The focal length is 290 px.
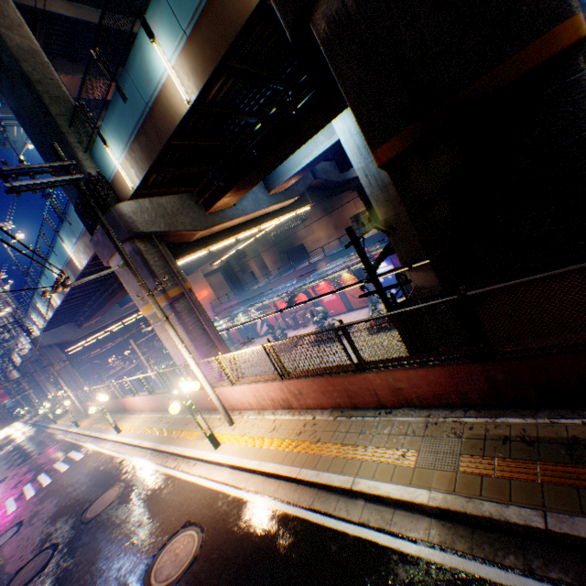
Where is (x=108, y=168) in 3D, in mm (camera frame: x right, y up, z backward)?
(-7866, 5329, -12492)

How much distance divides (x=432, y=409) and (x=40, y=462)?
25.2m

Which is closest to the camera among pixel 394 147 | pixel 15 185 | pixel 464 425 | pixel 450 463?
pixel 450 463

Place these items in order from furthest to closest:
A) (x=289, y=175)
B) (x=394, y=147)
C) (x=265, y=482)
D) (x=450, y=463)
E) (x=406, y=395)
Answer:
(x=289, y=175)
(x=265, y=482)
(x=406, y=395)
(x=394, y=147)
(x=450, y=463)

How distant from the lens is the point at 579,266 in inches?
146

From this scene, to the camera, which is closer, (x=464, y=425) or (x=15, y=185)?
(x=464, y=425)

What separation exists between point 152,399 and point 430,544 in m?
14.6

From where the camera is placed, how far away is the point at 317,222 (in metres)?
55.5

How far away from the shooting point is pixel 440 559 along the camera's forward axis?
3.81 m

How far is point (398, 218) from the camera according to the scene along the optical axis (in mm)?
15539

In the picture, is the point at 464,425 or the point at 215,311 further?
the point at 215,311

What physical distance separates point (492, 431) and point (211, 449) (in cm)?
756

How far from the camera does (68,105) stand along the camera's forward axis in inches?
500

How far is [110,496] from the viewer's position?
32.9 feet

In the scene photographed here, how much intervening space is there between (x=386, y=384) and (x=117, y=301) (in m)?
31.9

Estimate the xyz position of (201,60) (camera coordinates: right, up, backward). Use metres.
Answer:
(-2.49, 6.34, -8.01)

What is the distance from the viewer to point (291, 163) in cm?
1756

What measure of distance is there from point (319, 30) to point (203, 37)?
388 cm

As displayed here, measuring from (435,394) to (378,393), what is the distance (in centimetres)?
121

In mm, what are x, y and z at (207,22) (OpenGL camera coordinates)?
(-2181, 6893, -7465)

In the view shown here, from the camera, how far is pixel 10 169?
7383mm

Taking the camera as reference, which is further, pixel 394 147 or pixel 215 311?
pixel 215 311

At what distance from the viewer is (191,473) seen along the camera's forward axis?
28.7 feet
